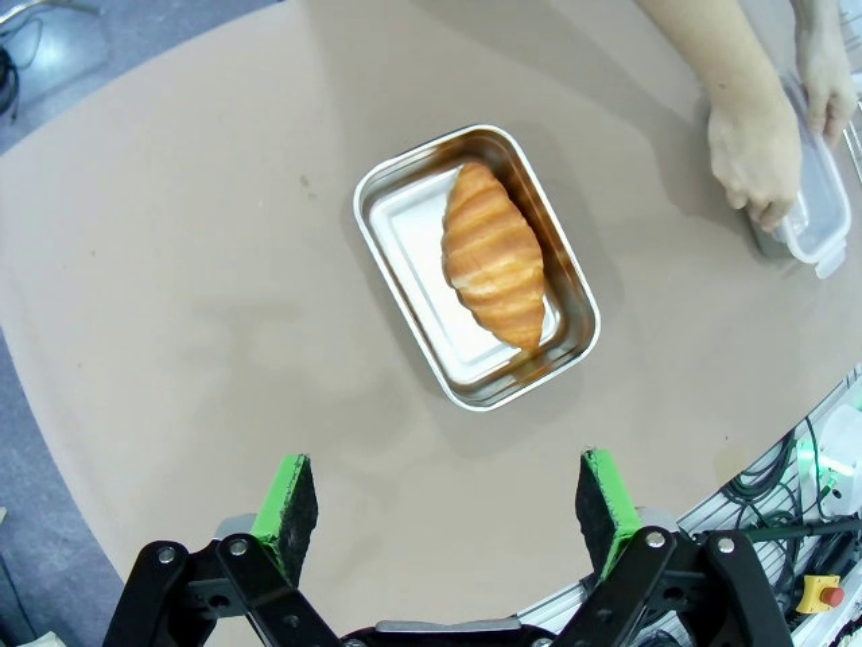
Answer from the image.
(1) Which side of the image would the lid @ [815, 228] move toward on its way to the croissant, the left or the right?
Solution: left
(2) Is the croissant less than 10 centimeters wide from edge to edge?
Solution: yes
